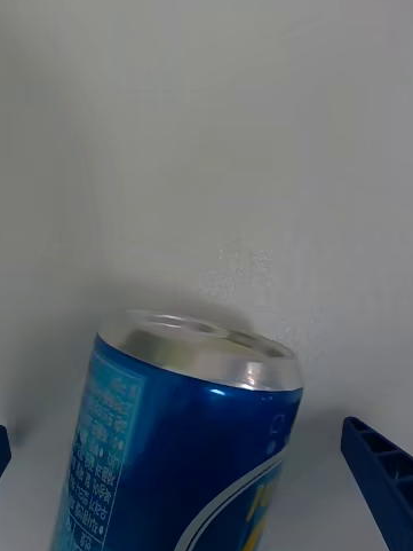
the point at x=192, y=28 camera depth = 13.8 centimeters
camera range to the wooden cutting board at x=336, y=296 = no wooden cutting board in this image
